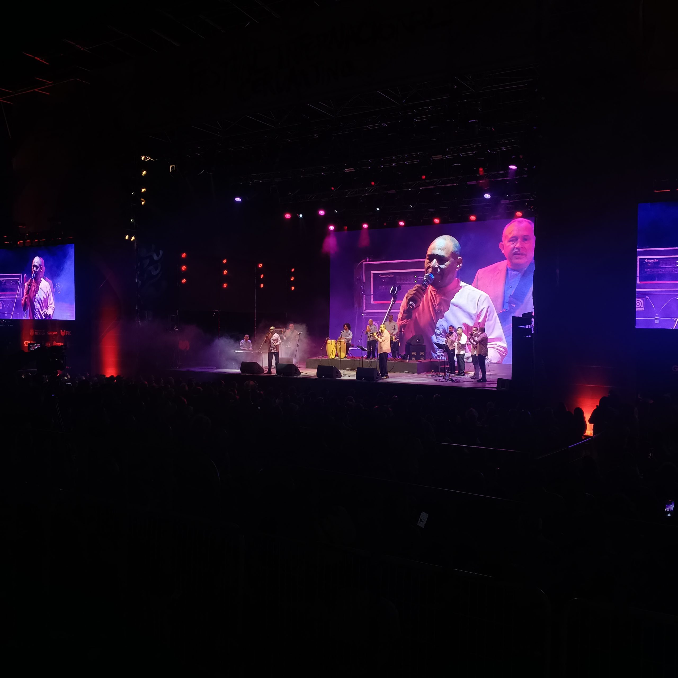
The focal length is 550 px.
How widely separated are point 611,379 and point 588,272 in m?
1.67

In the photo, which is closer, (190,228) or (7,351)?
(7,351)

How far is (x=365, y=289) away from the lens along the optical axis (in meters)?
19.9

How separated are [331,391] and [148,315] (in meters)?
5.17

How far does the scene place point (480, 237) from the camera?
59.1ft

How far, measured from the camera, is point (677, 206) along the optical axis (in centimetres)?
1062

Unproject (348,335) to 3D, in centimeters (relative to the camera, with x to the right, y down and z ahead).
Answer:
(31, -11, 1744)

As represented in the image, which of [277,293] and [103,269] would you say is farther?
[277,293]

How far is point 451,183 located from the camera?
51.5 ft

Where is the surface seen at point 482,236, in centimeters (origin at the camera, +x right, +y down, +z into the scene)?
(470, -334, 1798)

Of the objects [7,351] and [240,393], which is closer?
[240,393]

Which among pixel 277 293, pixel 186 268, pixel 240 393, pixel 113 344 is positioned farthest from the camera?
pixel 277 293

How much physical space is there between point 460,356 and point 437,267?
4.69 m

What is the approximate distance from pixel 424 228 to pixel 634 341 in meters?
11.4

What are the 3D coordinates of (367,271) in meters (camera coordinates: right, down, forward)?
(1.04, -2.43, 19.86)

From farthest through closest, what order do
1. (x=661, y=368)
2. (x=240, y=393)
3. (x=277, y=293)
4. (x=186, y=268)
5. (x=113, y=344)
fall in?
1. (x=277, y=293)
2. (x=186, y=268)
3. (x=113, y=344)
4. (x=661, y=368)
5. (x=240, y=393)

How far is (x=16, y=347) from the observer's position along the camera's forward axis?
15680 millimetres

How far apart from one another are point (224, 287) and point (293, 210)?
3.59 meters

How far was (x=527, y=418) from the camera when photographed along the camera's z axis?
6648mm

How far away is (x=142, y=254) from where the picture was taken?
13.6 metres

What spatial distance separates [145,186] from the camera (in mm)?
13180

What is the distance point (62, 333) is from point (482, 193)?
1250cm

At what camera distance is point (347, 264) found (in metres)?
20.3
